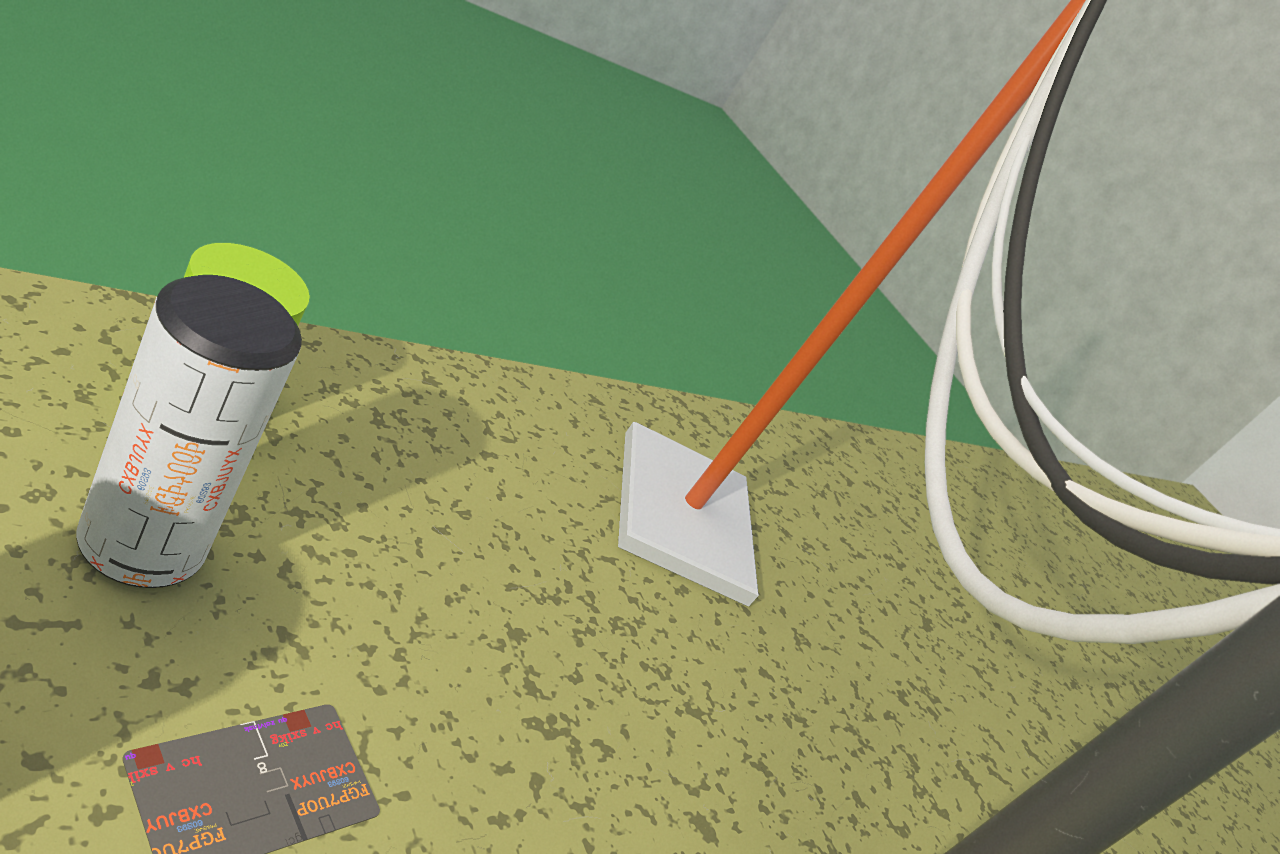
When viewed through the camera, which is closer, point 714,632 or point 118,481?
point 118,481

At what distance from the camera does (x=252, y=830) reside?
38.0cm

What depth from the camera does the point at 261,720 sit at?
41.5 centimetres

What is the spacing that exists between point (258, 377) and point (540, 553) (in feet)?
0.795

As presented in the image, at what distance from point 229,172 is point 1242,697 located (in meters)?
1.984

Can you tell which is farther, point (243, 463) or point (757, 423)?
point (757, 423)

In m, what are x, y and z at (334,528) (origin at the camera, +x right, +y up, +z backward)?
(-0.154, -0.051, -0.514)

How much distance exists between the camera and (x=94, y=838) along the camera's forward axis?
1.150 ft

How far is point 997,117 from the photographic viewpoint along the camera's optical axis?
1.722 feet

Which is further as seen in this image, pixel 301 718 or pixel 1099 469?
pixel 301 718

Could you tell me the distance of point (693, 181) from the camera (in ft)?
11.023

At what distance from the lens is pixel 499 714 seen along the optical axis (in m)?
0.482

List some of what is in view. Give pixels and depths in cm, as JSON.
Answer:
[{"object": "card", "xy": [250, 785], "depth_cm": 39.2}]

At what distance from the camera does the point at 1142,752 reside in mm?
267

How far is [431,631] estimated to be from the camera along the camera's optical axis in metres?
0.497

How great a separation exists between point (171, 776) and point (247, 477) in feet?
0.552

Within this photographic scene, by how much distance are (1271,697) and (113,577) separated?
0.411 meters

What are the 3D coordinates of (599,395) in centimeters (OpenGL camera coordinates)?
(-3.0, 2.3, -74.7)
